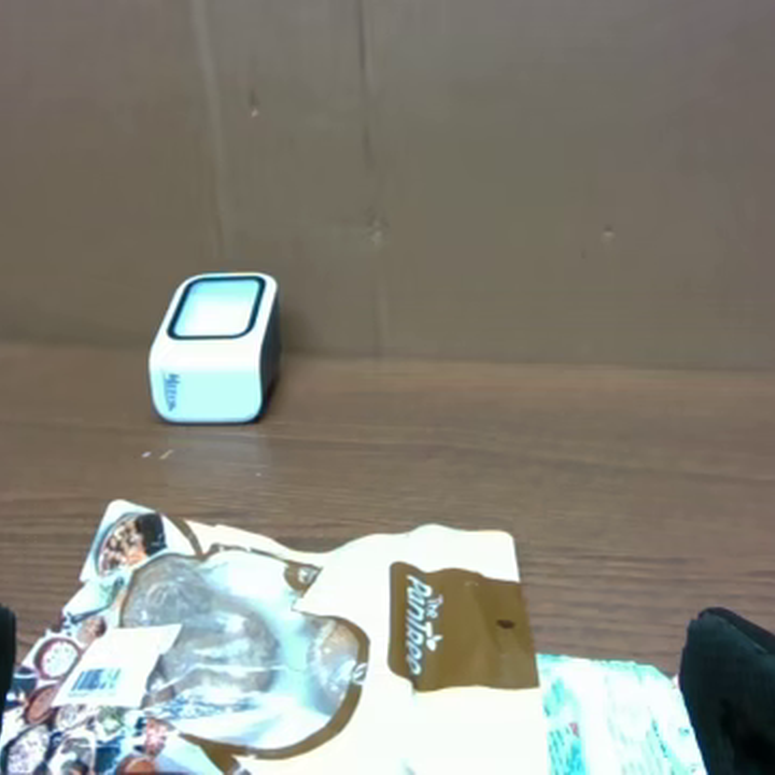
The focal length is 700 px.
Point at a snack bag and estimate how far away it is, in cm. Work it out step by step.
Position in the image: (255, 657)
Opposite edges: (41, 638), (530, 638)
Span in the image = 530 - 41 = 489 px
Actual span ~ 22.3 cm
Depth = focal length * actual span / span in the image = 700 * 22.3 / 489 = 31.9 cm
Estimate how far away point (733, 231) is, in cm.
53.3
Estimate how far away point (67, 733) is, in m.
0.278
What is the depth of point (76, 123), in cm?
65.5
